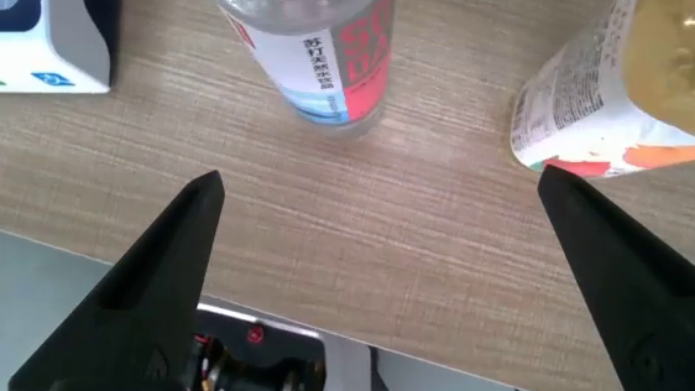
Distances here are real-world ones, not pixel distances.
(1) For the log: distance between point column 19, row 25 and point column 448, row 302?
Solution: 27.2 centimeters
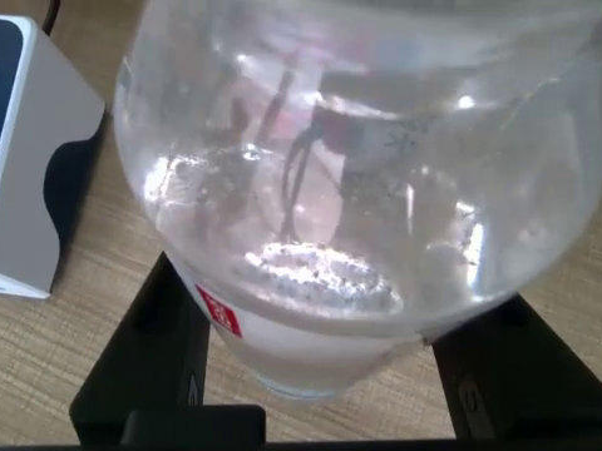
(2) For the log: distance between point column 559, row 316 and point column 87, row 147?
Solution: 22.8 centimeters
